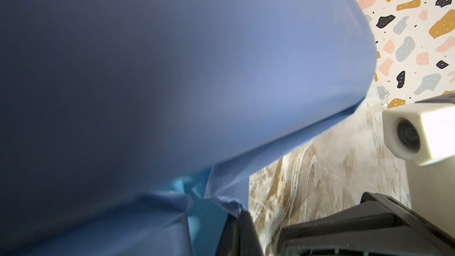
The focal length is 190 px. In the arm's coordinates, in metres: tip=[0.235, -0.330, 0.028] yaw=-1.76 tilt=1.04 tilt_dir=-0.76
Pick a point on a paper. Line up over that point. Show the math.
Paper: at (231, 200)
Going straight down, the gripper lands at: (218, 222)
Gap right in the image ≈ 0.000 m
Gap up in the image ≈ 0.011 m
Image right, in the arm's axes = (cos(yaw), sin(yaw)) = (cos(-1.76), sin(-1.76)) = (-0.188, -0.982)
Image up, in the arm's axes = (-sin(yaw), cos(yaw)) = (0.982, -0.188)
Move = gap right * image right + gap up * image up = 0.000 * (-0.188, -0.982) + 0.011 * (0.982, -0.188) = (0.011, -0.002) m
New position = tip + move = (0.235, -0.330) + (0.011, -0.002) = (0.246, -0.332) m
Distance to move = sqrt(0.011^2 + (-0.002)^2) = 0.011 m
Already lined up (within 0.02 m)? 0.011 < 0.02, so yes
